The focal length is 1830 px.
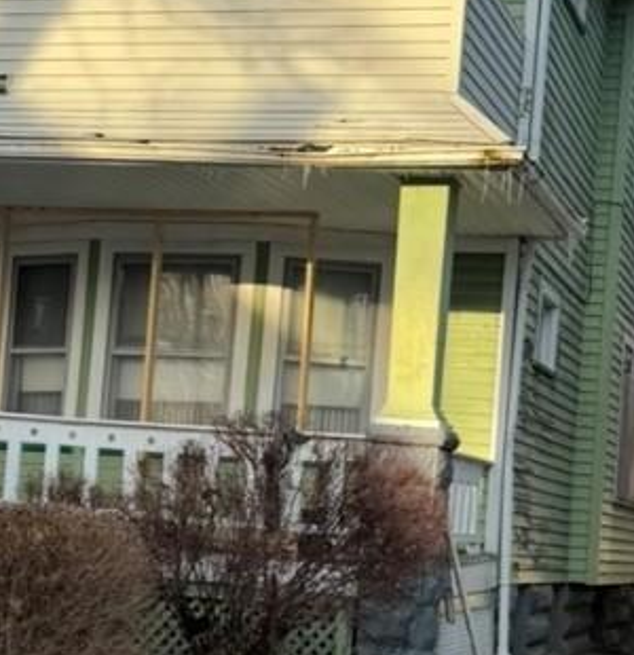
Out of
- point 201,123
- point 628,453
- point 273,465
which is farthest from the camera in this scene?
point 628,453

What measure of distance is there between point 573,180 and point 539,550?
10.6 feet

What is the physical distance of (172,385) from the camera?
13.9m

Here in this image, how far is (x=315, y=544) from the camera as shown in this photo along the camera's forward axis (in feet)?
32.5

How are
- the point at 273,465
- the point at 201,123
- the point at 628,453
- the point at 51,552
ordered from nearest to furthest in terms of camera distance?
1. the point at 51,552
2. the point at 273,465
3. the point at 201,123
4. the point at 628,453

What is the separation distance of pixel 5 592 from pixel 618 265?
12411 millimetres

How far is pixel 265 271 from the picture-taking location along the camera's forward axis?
13792mm

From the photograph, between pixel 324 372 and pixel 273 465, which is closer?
pixel 273 465

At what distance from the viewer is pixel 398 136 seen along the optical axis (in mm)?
11156

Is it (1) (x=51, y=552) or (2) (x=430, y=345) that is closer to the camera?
(1) (x=51, y=552)

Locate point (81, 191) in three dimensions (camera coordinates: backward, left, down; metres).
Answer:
(-12.96, 1.68, -0.97)

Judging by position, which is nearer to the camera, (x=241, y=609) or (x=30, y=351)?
(x=241, y=609)

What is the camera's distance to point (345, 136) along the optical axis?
1129 centimetres

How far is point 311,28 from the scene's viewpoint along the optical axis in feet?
38.5

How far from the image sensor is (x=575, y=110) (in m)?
16.1

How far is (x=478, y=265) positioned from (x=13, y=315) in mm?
3655

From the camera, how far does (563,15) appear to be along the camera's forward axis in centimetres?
1489

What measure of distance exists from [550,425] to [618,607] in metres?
5.82

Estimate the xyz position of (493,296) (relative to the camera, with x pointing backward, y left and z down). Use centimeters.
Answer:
(-1350, -128, -23)

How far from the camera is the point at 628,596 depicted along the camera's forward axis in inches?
877

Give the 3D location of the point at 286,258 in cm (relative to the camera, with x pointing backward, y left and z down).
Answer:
(-1378, 23, -51)

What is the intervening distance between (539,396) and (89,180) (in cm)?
477

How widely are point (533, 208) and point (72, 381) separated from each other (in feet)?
13.0
